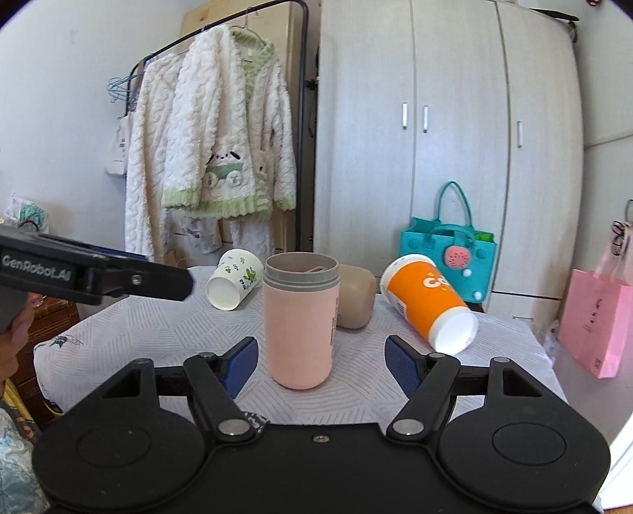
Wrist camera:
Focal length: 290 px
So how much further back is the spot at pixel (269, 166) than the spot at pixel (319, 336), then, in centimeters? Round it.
75 centimetres

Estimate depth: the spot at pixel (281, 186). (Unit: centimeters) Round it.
100 centimetres

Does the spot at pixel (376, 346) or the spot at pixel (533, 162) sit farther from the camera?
The spot at pixel (533, 162)

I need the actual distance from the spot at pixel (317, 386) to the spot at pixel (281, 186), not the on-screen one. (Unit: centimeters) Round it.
87 centimetres

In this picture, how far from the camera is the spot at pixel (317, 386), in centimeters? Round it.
26 centimetres

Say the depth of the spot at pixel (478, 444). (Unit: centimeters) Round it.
4 centimetres

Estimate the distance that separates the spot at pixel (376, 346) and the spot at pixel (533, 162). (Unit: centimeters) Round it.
97 centimetres

